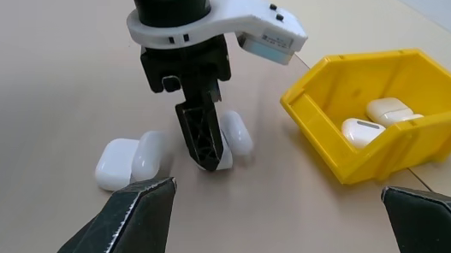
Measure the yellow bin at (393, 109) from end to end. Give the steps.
True size ≈ 13.1 cm
Endpoints: (351, 54), (431, 160)
Size in the image = √((431 - 351)² + (160 - 54)²) = 133 px
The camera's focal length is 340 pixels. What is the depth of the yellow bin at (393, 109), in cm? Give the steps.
Depth = focal length × true size / size in the image = 340 × 13.1 / 133 = 33.5 cm
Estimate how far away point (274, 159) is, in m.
0.31
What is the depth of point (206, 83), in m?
0.24
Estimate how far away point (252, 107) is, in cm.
35.7
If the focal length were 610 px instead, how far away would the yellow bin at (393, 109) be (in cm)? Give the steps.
Depth = focal length × true size / size in the image = 610 × 13.1 / 133 = 60.1 cm
